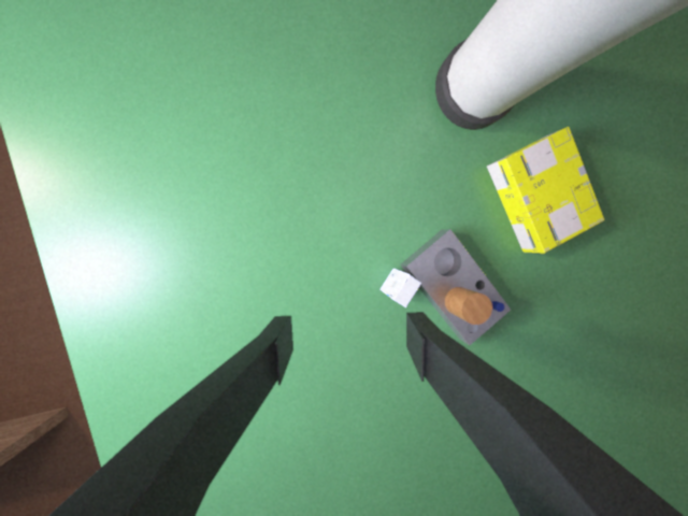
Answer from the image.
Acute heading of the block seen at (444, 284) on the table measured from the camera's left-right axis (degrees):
50
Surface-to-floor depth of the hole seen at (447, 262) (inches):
0.7
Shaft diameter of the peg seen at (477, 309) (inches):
1.2
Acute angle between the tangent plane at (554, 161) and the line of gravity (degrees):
90
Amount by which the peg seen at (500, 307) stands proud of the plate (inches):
0.4
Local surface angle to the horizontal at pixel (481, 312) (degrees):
0
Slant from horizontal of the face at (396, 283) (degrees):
89
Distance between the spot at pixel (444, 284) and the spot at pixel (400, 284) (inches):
2.5
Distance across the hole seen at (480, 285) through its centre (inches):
0.5
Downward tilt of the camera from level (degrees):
82
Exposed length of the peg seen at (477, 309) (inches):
1.4
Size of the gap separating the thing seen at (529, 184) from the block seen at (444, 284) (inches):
2.5
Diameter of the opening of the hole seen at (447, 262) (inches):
1.2
